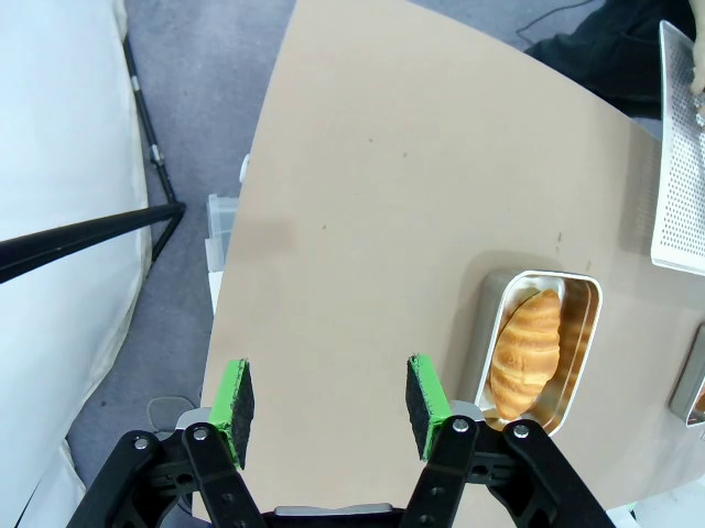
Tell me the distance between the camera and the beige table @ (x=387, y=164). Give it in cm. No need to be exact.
35 centimetres
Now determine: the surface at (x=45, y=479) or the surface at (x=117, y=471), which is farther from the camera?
The surface at (x=45, y=479)
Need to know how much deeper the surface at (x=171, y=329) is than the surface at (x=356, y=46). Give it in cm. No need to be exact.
105 centimetres
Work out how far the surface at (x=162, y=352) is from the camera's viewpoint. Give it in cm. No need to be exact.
139 centimetres
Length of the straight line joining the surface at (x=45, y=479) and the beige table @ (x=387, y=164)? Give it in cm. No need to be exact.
169 centimetres
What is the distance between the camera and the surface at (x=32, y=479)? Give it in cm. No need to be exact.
82 centimetres
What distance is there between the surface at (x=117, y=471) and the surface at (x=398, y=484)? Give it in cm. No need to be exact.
41 centimetres
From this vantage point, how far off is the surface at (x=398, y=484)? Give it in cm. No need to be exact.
42 centimetres
